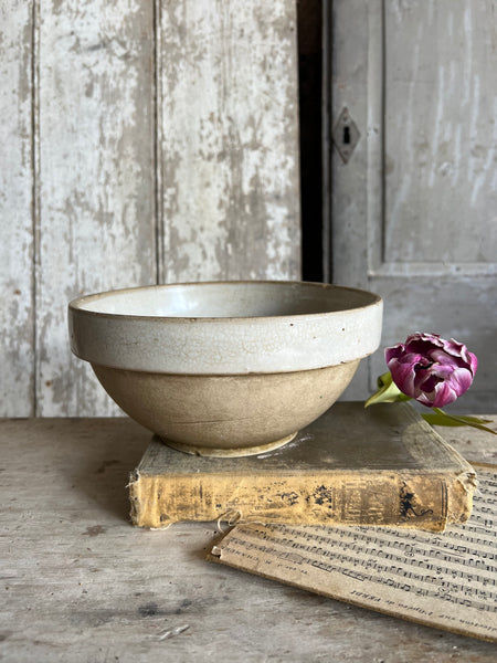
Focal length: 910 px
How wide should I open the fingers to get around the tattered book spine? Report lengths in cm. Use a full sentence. The tattered book spine measures 3.6 centimetres across.
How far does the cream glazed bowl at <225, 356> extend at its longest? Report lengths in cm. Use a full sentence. End to end, the cream glazed bowl at <225, 356> spans about 21.4 centimetres.
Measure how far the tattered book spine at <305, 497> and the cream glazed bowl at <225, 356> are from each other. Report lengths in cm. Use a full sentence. The distance from the tattered book spine at <305, 497> to the cream glazed bowl at <225, 356> is 12.2 centimetres.
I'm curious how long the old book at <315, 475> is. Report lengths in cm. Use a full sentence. The overall length of the old book at <315, 475> works out to 24.7 centimetres.
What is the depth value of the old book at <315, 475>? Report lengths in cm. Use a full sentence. From where the picture was taken, the old book at <315, 475> is about 66.1 centimetres away.
